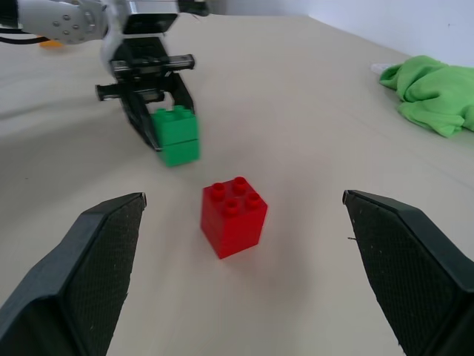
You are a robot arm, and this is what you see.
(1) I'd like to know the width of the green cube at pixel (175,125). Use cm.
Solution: Best guess: 3.5 cm.
